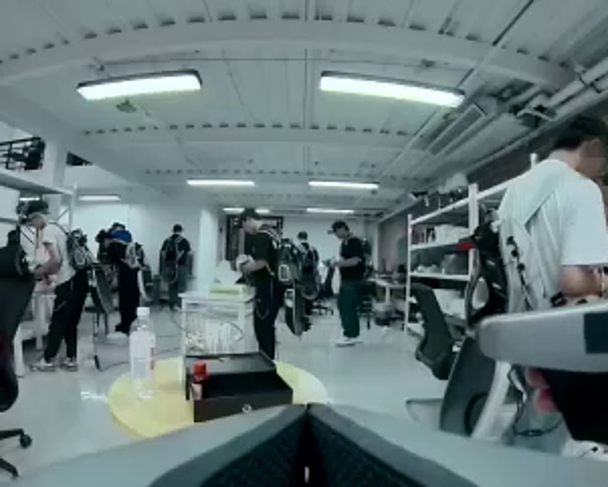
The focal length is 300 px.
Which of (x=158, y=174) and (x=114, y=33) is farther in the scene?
(x=158, y=174)

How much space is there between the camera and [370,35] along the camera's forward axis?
2.030 metres

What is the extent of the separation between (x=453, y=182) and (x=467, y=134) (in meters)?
0.625

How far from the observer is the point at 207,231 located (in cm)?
498.0

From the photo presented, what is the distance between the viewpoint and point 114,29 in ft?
6.484

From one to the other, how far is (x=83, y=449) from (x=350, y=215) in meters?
4.938

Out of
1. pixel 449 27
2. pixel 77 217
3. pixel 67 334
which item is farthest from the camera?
pixel 77 217

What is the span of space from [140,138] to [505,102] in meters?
4.641

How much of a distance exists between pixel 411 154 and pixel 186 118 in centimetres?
321.3

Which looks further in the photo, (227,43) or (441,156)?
(441,156)

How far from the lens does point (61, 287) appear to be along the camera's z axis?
2.275 meters

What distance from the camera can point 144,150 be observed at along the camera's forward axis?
175.50 inches

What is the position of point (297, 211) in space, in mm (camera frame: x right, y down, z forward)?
(-104, -557, 5194)

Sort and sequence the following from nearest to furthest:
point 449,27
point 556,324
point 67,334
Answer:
point 556,324 < point 449,27 < point 67,334

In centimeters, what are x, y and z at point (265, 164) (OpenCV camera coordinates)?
(-62.7, -129.4, 488.9)

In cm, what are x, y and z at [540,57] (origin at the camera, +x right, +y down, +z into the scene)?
(203.0, -163.3, 201.7)

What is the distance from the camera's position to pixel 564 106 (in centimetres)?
208.2

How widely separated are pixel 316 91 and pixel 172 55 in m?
1.469

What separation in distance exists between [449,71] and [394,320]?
4188 millimetres

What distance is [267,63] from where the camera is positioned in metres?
2.605

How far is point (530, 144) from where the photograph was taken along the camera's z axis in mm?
2891

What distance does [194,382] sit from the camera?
663 millimetres

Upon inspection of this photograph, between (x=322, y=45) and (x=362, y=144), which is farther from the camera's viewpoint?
(x=362, y=144)
